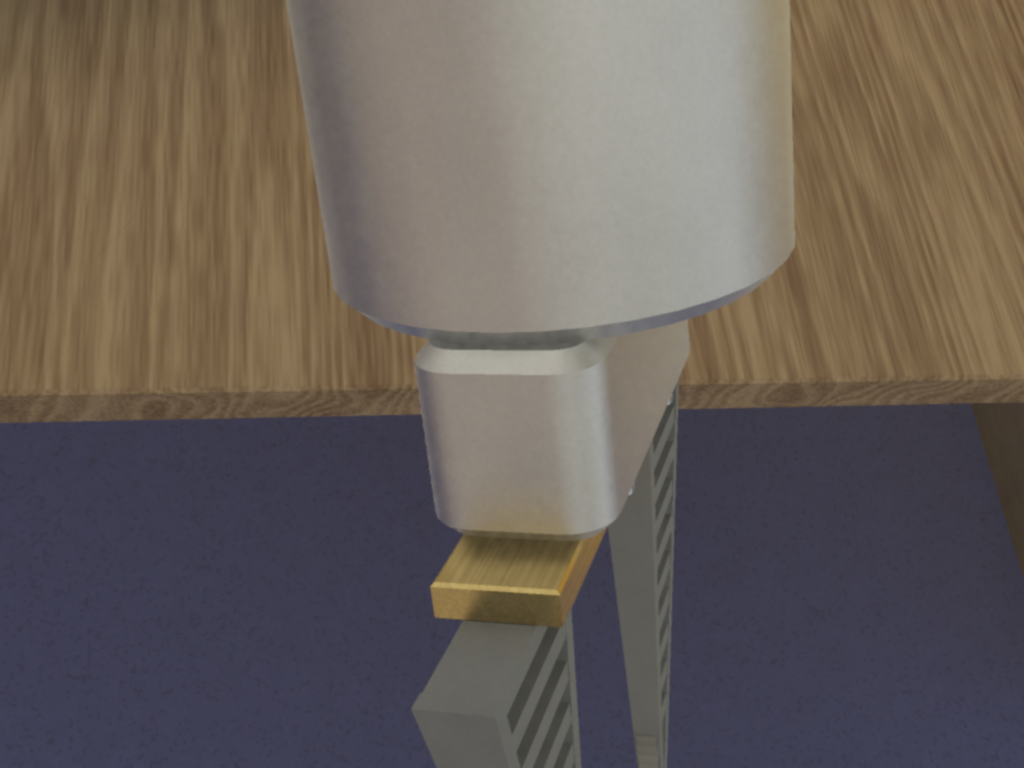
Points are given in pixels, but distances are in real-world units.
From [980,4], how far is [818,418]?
75.6cm

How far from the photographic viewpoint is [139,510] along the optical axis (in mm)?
1299

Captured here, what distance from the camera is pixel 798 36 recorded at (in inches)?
29.00

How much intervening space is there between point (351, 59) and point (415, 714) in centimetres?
8.5

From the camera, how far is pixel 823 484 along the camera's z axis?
143.8 centimetres

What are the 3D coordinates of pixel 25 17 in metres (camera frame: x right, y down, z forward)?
(-0.246, -0.185, 0.656)

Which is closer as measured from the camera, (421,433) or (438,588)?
(438,588)

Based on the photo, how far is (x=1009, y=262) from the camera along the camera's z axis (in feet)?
2.235

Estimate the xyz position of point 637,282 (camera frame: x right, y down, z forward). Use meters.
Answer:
(0.017, -0.013, 0.172)

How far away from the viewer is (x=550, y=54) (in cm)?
16.0

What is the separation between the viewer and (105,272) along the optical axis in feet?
1.946

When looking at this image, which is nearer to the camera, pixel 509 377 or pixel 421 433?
pixel 509 377

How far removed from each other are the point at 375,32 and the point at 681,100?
0.131 ft

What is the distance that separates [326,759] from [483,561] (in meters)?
1.092

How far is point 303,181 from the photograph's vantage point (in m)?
0.635

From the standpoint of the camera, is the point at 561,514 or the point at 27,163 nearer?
the point at 561,514

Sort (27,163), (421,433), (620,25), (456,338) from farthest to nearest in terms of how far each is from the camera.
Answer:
1. (421,433)
2. (27,163)
3. (456,338)
4. (620,25)

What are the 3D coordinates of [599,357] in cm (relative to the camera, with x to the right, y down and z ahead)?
(1.2, -0.4, 17.7)

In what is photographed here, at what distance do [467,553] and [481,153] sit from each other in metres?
0.058

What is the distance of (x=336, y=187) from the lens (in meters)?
0.184

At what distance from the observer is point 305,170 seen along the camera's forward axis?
63.8cm

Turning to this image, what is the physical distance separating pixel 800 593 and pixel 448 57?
1275mm

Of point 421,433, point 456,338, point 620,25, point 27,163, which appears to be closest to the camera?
point 620,25
